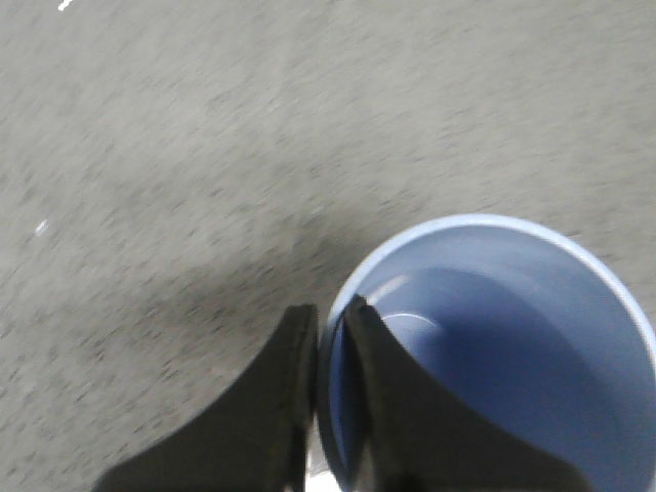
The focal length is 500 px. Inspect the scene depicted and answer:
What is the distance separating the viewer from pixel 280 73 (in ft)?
0.969

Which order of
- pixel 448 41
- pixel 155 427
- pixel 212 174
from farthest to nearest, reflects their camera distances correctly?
pixel 448 41 > pixel 212 174 > pixel 155 427

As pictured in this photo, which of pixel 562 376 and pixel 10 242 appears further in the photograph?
pixel 10 242

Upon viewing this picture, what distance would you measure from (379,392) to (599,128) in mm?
296

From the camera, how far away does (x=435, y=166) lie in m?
0.294

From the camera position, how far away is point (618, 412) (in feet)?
0.434

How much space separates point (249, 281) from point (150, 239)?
2.20 inches

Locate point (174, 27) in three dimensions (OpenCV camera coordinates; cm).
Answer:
(-8.9, -11.4, 29.4)

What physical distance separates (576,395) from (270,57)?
0.236 m

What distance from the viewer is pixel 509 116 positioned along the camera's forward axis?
1.013ft

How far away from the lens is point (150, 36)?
0.290 m

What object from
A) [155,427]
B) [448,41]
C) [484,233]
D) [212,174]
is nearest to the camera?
[484,233]

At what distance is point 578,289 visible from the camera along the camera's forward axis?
0.469 ft

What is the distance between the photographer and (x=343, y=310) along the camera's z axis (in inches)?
4.70

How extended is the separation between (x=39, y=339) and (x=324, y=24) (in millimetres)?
232

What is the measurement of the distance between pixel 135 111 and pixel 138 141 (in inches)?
0.72

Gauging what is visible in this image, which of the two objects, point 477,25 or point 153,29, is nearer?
point 153,29

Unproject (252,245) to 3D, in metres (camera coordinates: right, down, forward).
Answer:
(-0.041, 0.012, 0.268)

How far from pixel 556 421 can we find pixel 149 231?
0.204m

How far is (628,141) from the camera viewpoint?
1.034ft

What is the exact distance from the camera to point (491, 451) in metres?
0.065

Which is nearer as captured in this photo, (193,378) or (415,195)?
(193,378)

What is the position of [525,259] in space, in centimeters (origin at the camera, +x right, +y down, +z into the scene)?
(5.7, 1.1, 14.6)
